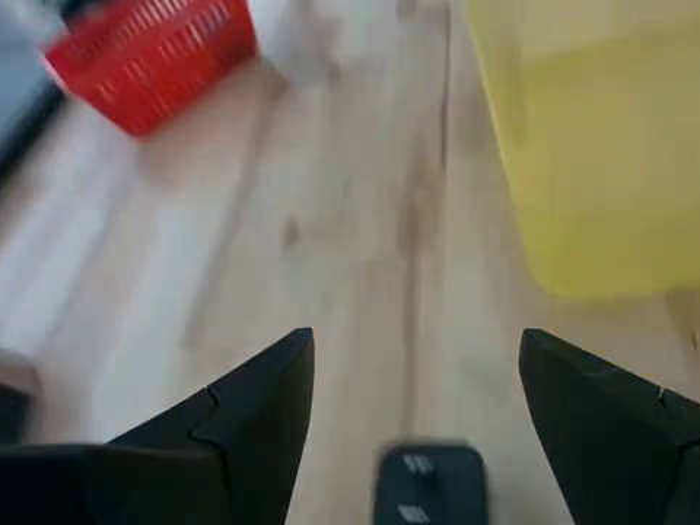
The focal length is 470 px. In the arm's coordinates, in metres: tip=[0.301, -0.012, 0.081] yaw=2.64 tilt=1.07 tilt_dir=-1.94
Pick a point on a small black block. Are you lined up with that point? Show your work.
Small black block: pixel (432, 481)
Spot straight below the gripper: (460, 459)
Gap right in the picture ≈ -0.005 m
Gap up in the picture ≈ -0.018 m
Picture right, in the arm's axes = (cos(yaw), sin(yaw)) = (cos(2.64), sin(2.64)) = (-0.877, 0.481)
Picture up, in the arm's axes = (-sin(yaw), cos(yaw)) = (-0.481, -0.877)
Move = gap right * picture right + gap up * picture up = -0.005 * (-0.877, 0.481) + (-0.018) * (-0.481, -0.877) = (0.013, 0.013) m
Goal = tip + move = (0.301, -0.012) + (0.013, 0.013) = (0.314, 0.001) m
Length of the move = sqrt(0.013^2 + 0.013^2) = 0.018 m
Lined up (within 0.02 m)? 0.018 < 0.02, so yes
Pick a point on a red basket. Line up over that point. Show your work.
Red basket: pixel (155, 59)
Spot straight below the gripper: (460, 459)
Gap right in the picture ≈ -0.177 m
Gap up in the picture ≈ 0.273 m
Picture right, in the arm's axes = (cos(yaw), sin(yaw)) = (cos(2.64), sin(2.64)) = (-0.877, 0.481)
Picture up, in the arm's axes = (-sin(yaw), cos(yaw)) = (-0.481, -0.877)
Move = gap right * picture right + gap up * picture up = -0.177 * (-0.877, 0.481) + 0.273 * (-0.481, -0.877) = (0.024, -0.325) m
Goal = tip + move = (0.301, -0.012) + (0.024, -0.325) = (0.325, -0.337) m
Length of the move = sqrt(0.024^2 + (-0.325)^2) = 0.326 m
Lined up before moving (within 0.02 m)? 0.326 >= 0.02, so no
